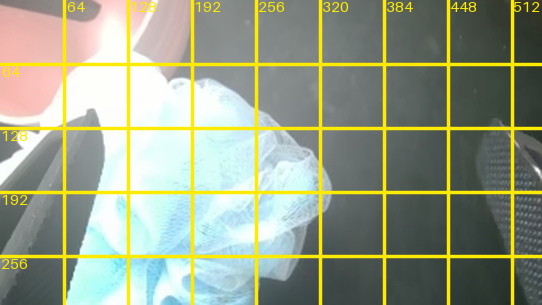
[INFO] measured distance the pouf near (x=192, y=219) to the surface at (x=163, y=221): 11 mm
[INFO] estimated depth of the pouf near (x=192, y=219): 201 mm
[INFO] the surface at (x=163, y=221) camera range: 196 mm
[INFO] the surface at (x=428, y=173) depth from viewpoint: 248 mm
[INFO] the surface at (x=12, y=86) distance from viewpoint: 312 mm
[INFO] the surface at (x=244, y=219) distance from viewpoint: 208 mm
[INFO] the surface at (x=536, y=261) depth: 100 mm
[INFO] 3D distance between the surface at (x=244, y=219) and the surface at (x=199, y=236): 19 mm
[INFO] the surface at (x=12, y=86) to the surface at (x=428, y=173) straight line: 248 mm
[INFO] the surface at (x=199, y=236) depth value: 201 mm
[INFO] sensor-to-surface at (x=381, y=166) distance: 258 mm
